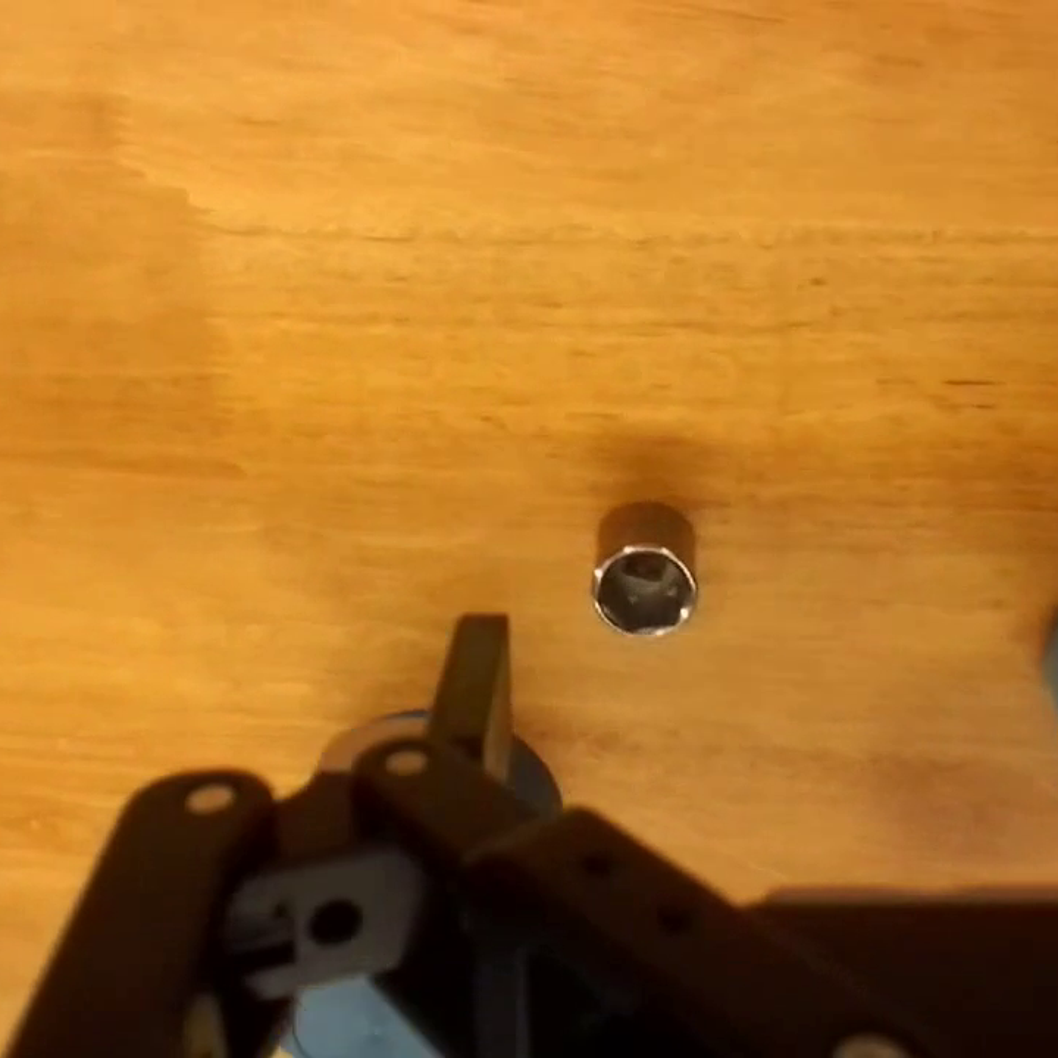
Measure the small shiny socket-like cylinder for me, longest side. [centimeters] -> 3.6
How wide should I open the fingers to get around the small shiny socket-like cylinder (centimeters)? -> 2.5
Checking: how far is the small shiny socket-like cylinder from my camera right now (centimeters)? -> 27.1
